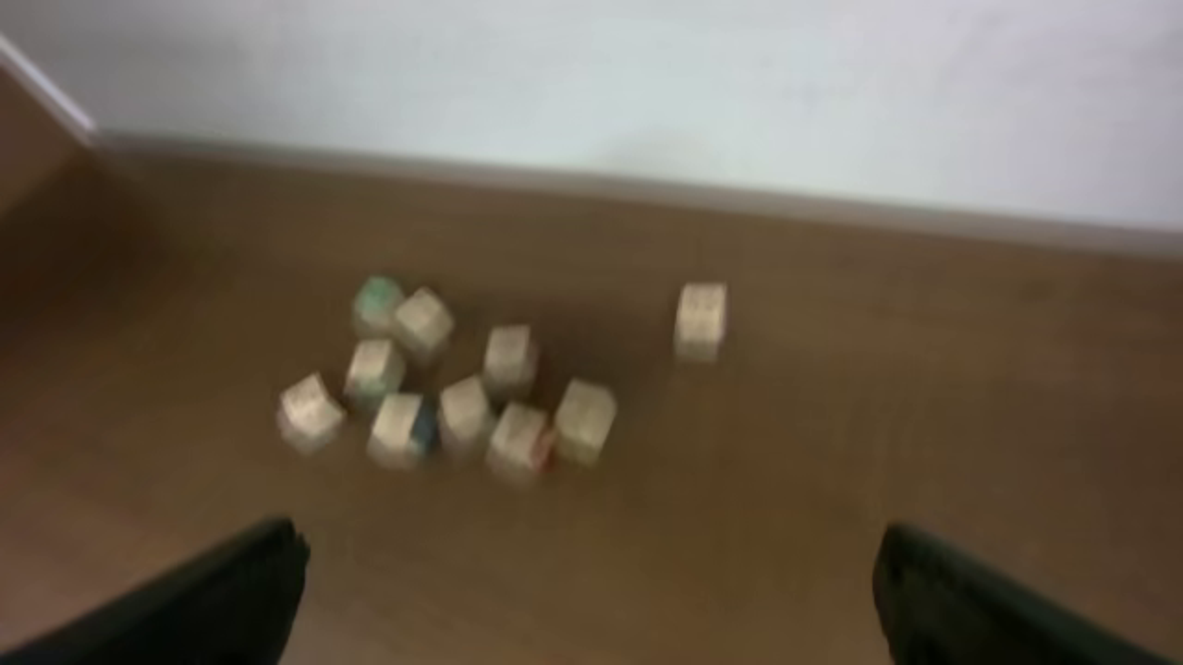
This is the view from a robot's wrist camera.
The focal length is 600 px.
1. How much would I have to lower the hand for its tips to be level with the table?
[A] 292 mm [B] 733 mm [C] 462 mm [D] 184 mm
A
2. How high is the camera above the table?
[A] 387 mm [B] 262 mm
A
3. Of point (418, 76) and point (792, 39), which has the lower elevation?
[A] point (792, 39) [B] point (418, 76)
B
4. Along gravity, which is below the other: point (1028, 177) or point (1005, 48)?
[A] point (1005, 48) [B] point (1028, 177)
B
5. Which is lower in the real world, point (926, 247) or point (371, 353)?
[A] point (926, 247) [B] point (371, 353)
A
